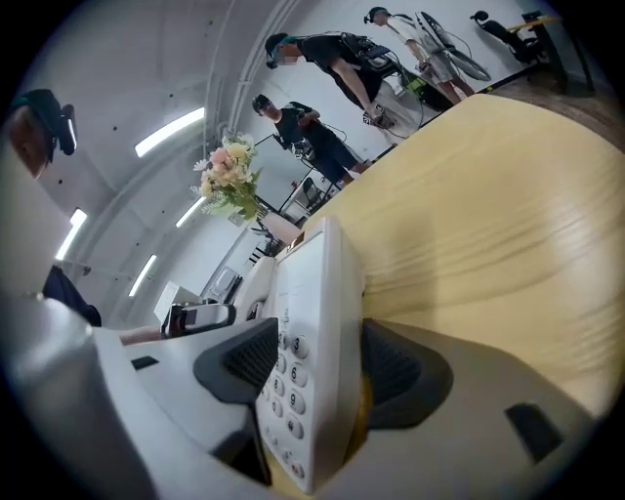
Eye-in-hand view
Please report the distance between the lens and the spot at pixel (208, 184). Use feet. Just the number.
0.9

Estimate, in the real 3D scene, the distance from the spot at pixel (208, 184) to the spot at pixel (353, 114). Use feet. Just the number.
9.8

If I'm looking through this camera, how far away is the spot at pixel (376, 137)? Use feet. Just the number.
7.4

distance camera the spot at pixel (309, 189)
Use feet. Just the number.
10.2

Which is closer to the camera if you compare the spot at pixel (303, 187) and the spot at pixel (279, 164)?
spot at pixel (279, 164)

